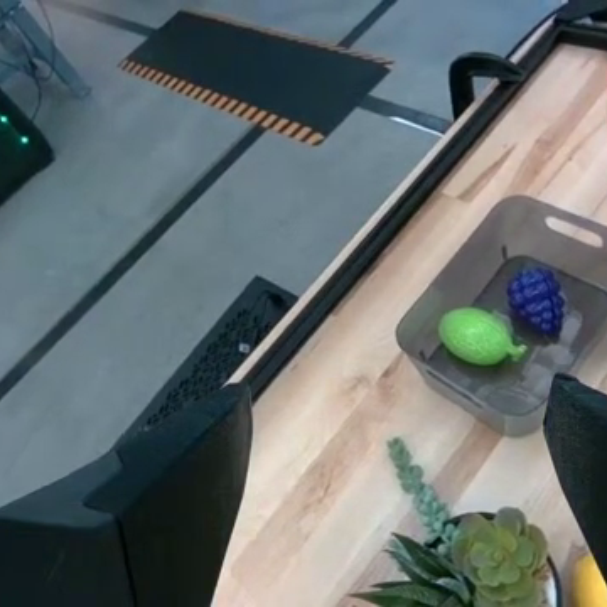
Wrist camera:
(1) Turn the image a quarter turn counterclockwise. Which of the light green fruit at (476, 334) or the potted plant would then be further right?
1: the potted plant
2: the light green fruit
Solution: 1: the potted plant
(2) Which way must the camera pan, left or right, for the potted plant to arrive at the middle of the frame?
1: left
2: right
Solution: 2: right
